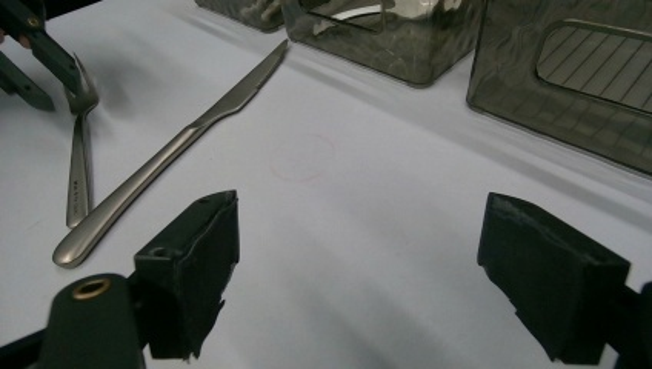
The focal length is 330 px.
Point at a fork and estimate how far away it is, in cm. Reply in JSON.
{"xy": [77, 211], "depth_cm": 19.6}
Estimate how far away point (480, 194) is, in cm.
16.4
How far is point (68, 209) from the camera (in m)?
0.199
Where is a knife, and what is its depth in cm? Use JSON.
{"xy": [80, 242], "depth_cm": 17.9}
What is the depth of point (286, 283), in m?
0.150
